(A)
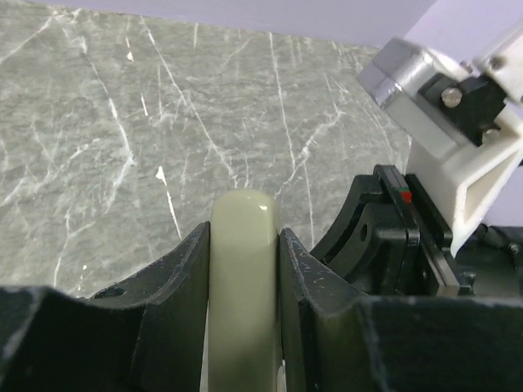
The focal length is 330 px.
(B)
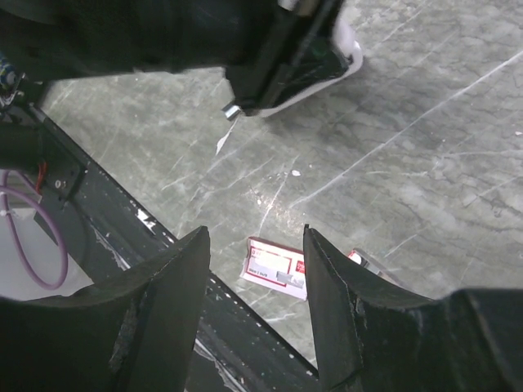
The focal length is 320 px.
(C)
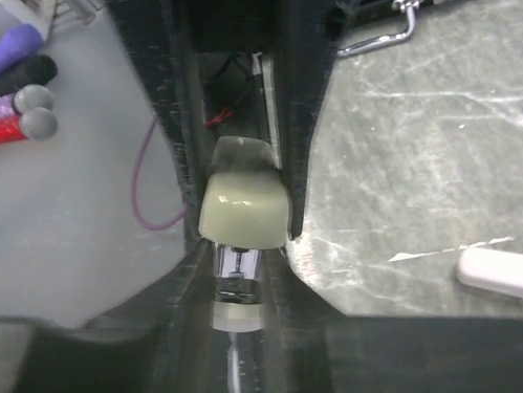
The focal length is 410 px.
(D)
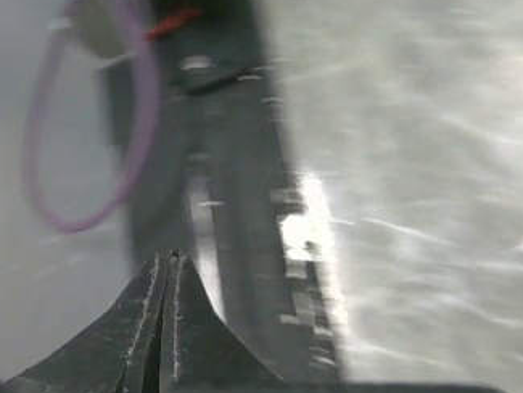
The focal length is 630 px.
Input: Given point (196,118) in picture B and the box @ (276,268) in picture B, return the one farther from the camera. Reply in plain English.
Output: The more distant is point (196,118) in picture B.
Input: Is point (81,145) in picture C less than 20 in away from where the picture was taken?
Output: Nope
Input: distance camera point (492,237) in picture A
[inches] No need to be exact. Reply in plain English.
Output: 6 in.
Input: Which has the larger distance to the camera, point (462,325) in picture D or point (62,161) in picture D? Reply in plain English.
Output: That's point (62,161) in picture D.
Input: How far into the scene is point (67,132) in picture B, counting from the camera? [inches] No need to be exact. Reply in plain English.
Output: Roughly 17 in.
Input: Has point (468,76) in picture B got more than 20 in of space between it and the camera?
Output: Nope
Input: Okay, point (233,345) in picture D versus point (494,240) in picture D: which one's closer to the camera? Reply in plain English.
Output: Point (233,345) in picture D.
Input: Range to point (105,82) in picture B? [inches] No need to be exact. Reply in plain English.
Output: 16 in or so.
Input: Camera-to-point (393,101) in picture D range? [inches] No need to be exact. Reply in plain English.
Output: It's about 15 in away.
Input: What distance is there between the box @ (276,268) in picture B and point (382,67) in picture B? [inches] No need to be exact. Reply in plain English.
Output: Estimated: 8 in.
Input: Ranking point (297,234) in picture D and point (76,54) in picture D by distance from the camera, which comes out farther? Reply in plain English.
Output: My answer is point (76,54) in picture D.
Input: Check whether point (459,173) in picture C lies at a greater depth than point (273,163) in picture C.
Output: Yep
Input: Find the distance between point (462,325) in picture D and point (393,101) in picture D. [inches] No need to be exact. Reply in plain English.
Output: Somewhere around 5 in.
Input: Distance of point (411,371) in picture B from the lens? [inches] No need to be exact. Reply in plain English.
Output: Roughly 2 in.
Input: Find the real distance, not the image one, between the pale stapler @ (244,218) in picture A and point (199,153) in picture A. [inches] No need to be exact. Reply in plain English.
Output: It comes to 13 in.
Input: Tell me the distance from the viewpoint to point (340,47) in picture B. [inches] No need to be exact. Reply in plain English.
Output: Somewhere near 9 in.
